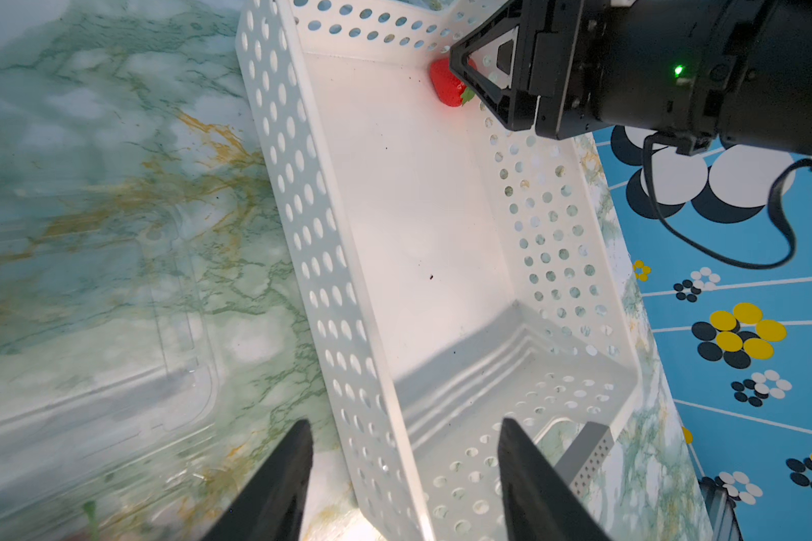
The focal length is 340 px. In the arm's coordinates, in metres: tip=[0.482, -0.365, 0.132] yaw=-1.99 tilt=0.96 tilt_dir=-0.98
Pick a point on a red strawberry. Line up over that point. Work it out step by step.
Red strawberry: at (452, 91)
Going straight down, the gripper lands at: (273, 399)
Gap right in the picture ≈ 0.117 m
Gap up in the picture ≈ 0.219 m
Picture right, in the arm's axes = (cos(yaw), sin(yaw)) = (cos(-1.99), sin(-1.99)) = (-0.407, -0.913)
Picture up, in the arm's axes = (-sin(yaw), cos(yaw)) = (0.913, -0.407)
Move = gap right × picture right + gap up × picture up = 0.117 × (-0.407, -0.913) + 0.219 × (0.913, -0.407) = (0.152, -0.196) m
Goal = tip + move = (0.482, -0.365) + (0.152, -0.196) = (0.634, -0.561) m
Length of the move = √(0.152² + (-0.196)²) = 0.248 m
Lined up before moving (within 0.02 m)? 0.248 ≥ 0.02, so no
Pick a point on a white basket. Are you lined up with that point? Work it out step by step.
White basket: at (466, 331)
Going straight down, the gripper lands at: (273, 399)
Gap right in the picture ≈ 0.145 m
Gap up in the picture ≈ 0.037 m
Picture right, in the arm's axes = (cos(yaw), sin(yaw)) = (cos(-1.99), sin(-1.99)) = (-0.407, -0.913)
Picture up, in the arm's axes = (-sin(yaw), cos(yaw)) = (0.913, -0.407)
Move = gap right × picture right + gap up × picture up = 0.145 × (-0.407, -0.913) + 0.037 × (0.913, -0.407) = (-0.025, -0.147) m
Goal = tip + move = (0.482, -0.365) + (-0.025, -0.147) = (0.457, -0.512) m
Length of the move = √((-0.025)² + (-0.147)²) = 0.149 m
Lined up (within 0.02 m)? 0.149 ≥ 0.02, so no
